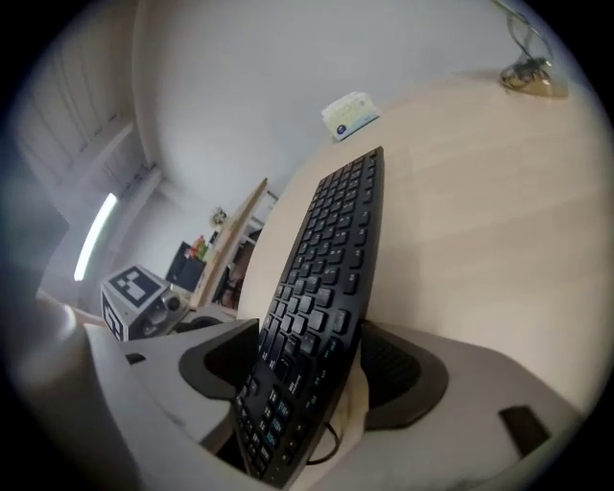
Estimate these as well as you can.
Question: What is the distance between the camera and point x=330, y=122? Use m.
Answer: Looks like 0.312 m.

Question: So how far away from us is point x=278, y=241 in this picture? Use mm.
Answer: 301 mm.

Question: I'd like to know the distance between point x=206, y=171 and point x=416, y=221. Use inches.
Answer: About 86.0 in apart.

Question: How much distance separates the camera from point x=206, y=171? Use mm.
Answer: Close to 1508 mm.

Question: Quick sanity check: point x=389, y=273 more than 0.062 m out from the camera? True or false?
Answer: true

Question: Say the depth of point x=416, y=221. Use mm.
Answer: Close to 111 mm.

